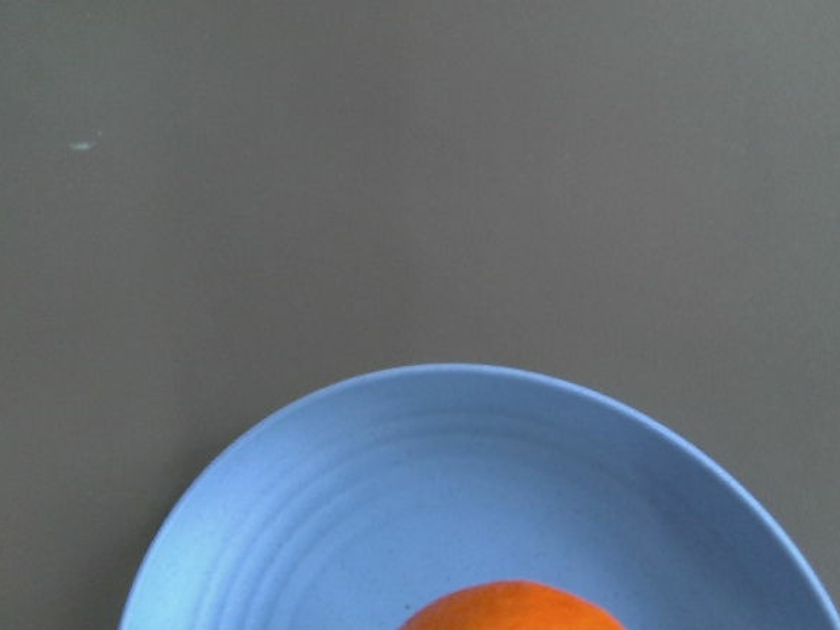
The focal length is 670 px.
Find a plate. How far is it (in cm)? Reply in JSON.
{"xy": [420, 494], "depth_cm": 22.3}
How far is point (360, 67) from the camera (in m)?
0.247
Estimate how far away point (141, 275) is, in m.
0.259
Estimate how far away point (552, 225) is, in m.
0.227
